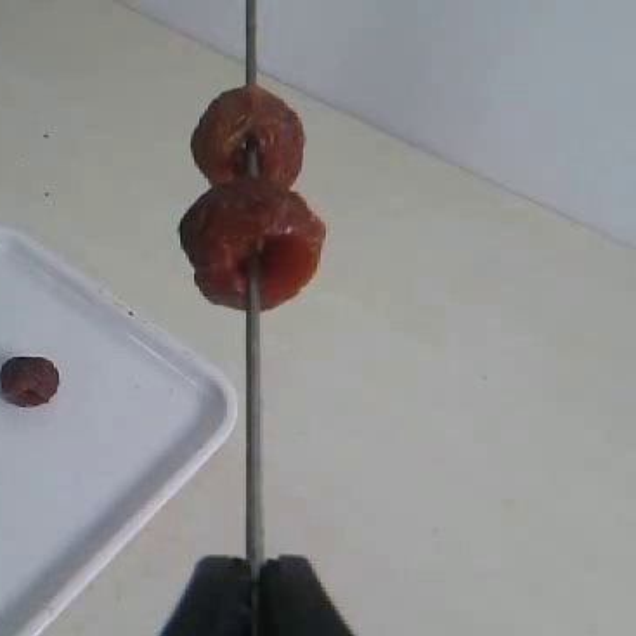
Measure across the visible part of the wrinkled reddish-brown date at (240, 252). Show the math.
Real size ≈ 2.1 cm
Edges: (198, 287), (302, 201)
Apparent size = √((302 - 198)² + (287 - 201)²) = 135 px
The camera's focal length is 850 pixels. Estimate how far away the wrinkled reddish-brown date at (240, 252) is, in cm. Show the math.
Depth = focal length · real size / apparent size = 850 · 2.1 / 135 = 13.2 cm
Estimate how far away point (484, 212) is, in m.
0.56
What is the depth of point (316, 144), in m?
0.58
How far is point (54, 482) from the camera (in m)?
0.39
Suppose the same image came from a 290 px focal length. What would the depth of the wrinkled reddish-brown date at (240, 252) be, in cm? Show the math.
Depth = focal length · real size / apparent size = 290 · 2.1 / 135 = 4.5 cm
